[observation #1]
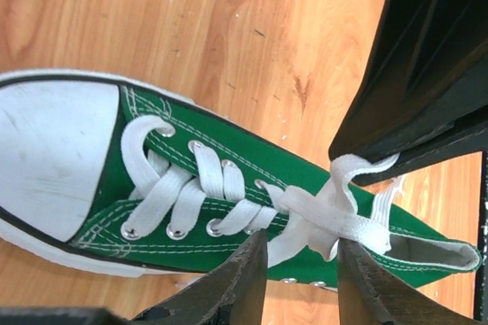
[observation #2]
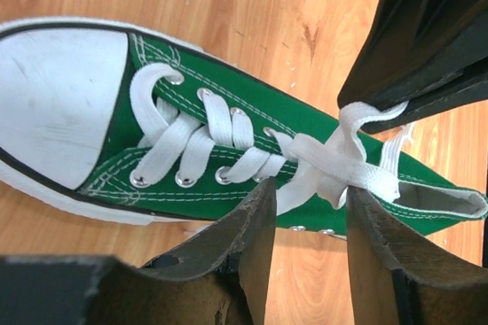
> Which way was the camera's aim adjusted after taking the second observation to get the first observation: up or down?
up
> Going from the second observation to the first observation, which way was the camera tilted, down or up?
up
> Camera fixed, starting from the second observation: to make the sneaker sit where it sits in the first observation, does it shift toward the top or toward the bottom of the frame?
toward the bottom
